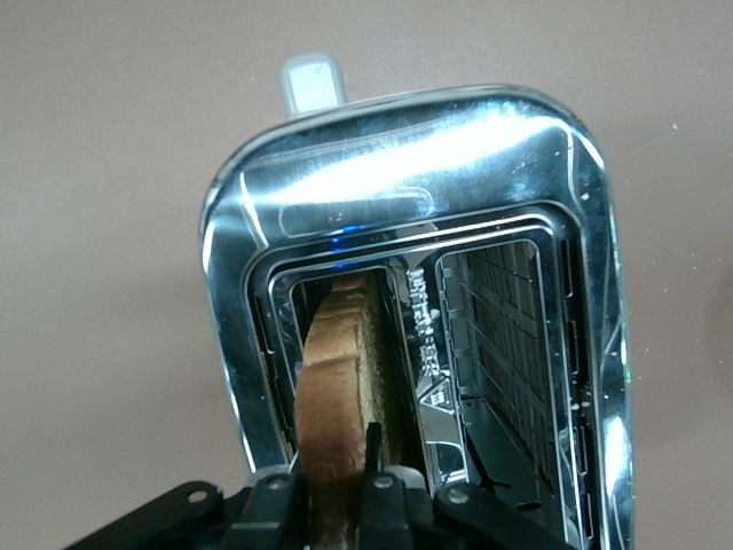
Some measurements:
depth at pixel (409, 453) (millimetres): 180
depth of the brown toasted bread slice at pixel (340, 384) (millimetres): 128
3D distance between pixel (696, 64) and the brown toasted bread slice at pixel (340, 384) (millimetres): 367
pixel (158, 144) camera depth (millimetres): 316
viewer distance to pixel (696, 64) (millimetres): 323
